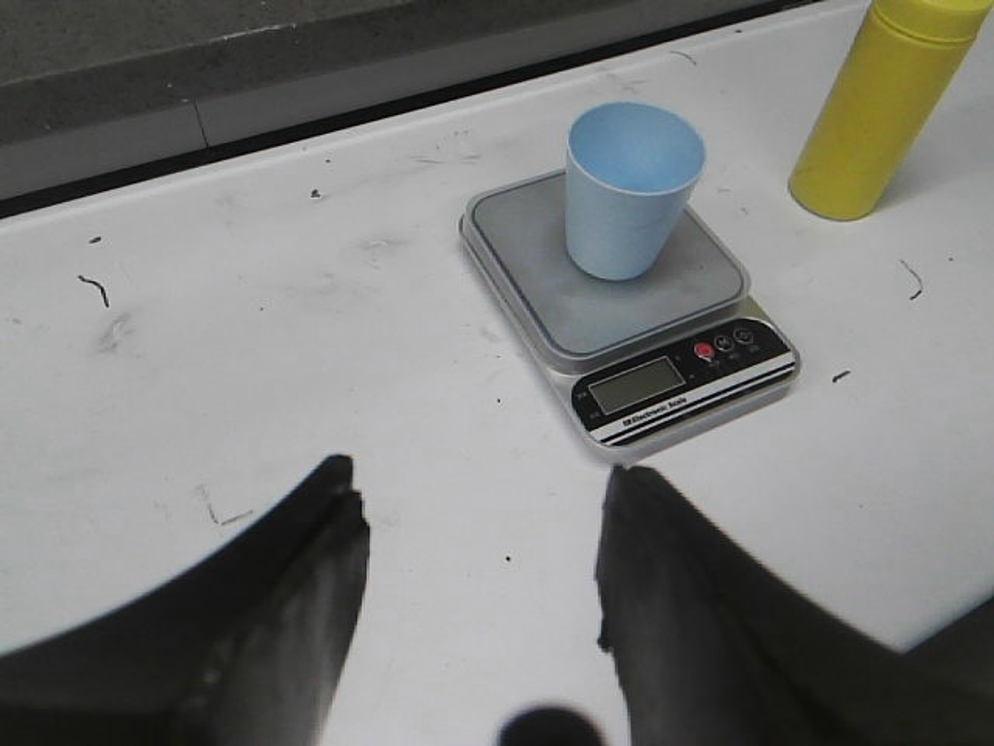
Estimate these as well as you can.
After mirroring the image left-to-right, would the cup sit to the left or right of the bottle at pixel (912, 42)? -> Right
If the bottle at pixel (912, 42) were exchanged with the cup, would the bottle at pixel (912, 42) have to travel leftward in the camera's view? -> Yes
